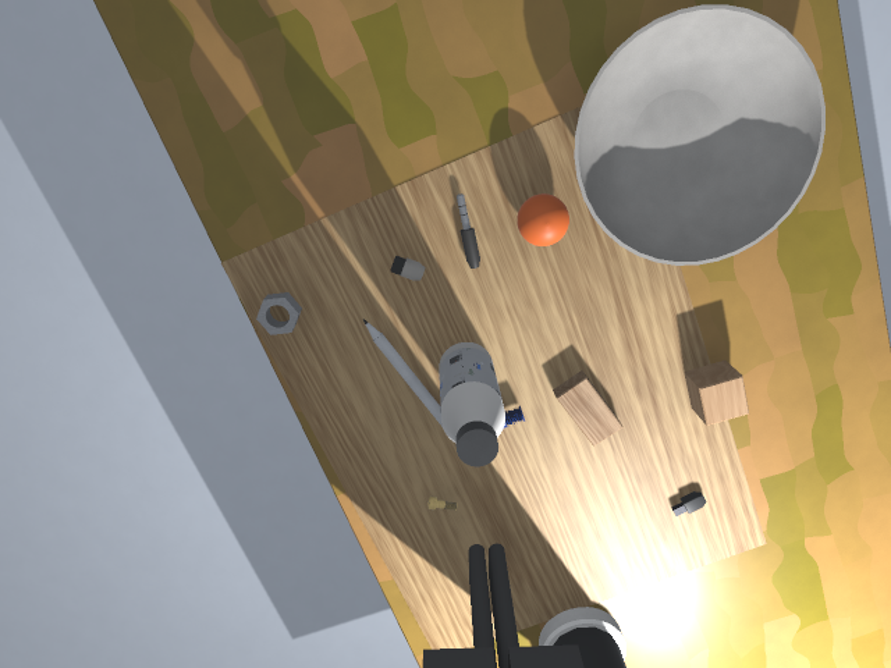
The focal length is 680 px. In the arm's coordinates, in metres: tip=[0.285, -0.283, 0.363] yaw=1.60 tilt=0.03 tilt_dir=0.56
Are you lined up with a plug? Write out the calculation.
Plug: at (468, 235)
Going straight down, the gripper lands at: (445, 241)
Error right in the image ≈ 0.019 m
Error up in the image ≈ 0.006 m
Image right, in the arm's axes = (cos(yaw), sin(yaw)) = (cos(1.60), sin(1.60)) = (-0.029, 1.000)
Image up, in the arm's axes = (-sin(yaw), cos(yaw)) = (-1.000, -0.029)
Move = error right × image right + error up × image up = 0.019 × (-0.029, 1.000) + 0.006 × (-1.000, -0.029) = (-0.007, 0.019) m
New position = tip + move = (0.285, -0.283) + (-0.007, 0.019) = (0.278, -0.264) m
Length of the move = √((-0.007)² + 0.019²) = 0.02025 m
Lined up (within 0.02 m)? 0.02025 ≥ 0.02, so no
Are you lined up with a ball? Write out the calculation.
Ball: at (543, 220)
Going straight down, the gripper lands at: (445, 241)
Error right in the image ≈ 0.078 m
Error up in the image ≈ 0.024 m
Image right, in the arm's axes = (cos(yaw), sin(yaw)) = (cos(1.60), sin(1.60)) = (-0.029, 1.000)
Image up, in the arm's axes = (-sin(yaw), cos(yaw)) = (-1.000, -0.029)
Move = error right × image right + error up × image up = 0.078 × (-0.029, 1.000) + 0.024 × (-1.000, -0.029) = (-0.026, 0.077) m
New position = tip + move = (0.285, -0.283) + (-0.026, 0.077) = (0.259, -0.206) m
Length of the move = √((-0.026)² + 0.077²) = 0.081 m
Lined up (within 0.02 m)? 0.081 ≥ 0.02, so no
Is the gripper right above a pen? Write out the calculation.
Pen: at (405, 372)
Going straight down, the gripper lands at: (445, 241)
Error right in the image ≈ -0.039 m
Error up in the image ≈ -0.116 m
Image right, in the arm's axes = (cos(yaw), sin(yaw)) = (cos(1.60), sin(1.60)) = (-0.029, 1.000)
Image up, in the arm's axes = (-sin(yaw), cos(yaw)) = (-1.000, -0.029)
Move = error right × image right + error up × image up = -0.039 × (-0.029, 1.000) + (-0.116) × (-1.000, -0.029) = (0.117, -0.036) m
New position = tip + move = (0.285, -0.283) + (0.117, -0.036) = (0.402, -0.319) m
Length of the move = √(0.117² + (-0.036)²) = 0.122 m
Lined up (within 0.02 m)? 0.122 ≥ 0.02, so no
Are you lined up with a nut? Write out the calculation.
Nut: at (273, 323)
Going straight down, the gripper lands at: (445, 241)
Error right in the image ≈ -0.153 m
Error up in the image ≈ -0.066 m
Image right, in the arm's axes = (cos(yaw), sin(yaw)) = (cos(1.60), sin(1.60)) = (-0.029, 1.000)
Image up, in the arm's axes = (-sin(yaw), cos(yaw)) = (-1.000, -0.029)
Move = error right × image right + error up × image up = -0.153 × (-0.029, 1.000) + (-0.066) × (-1.000, -0.029) = (0.070, -0.151) m
New position = tip + move = (0.285, -0.283) + (0.070, -0.151) = (0.355, -0.434) m
Length of the move = √(0.070² + (-0.151)²) = 0.166 m
Lined up (within 0.02 m)? 0.166 ≥ 0.02, so no
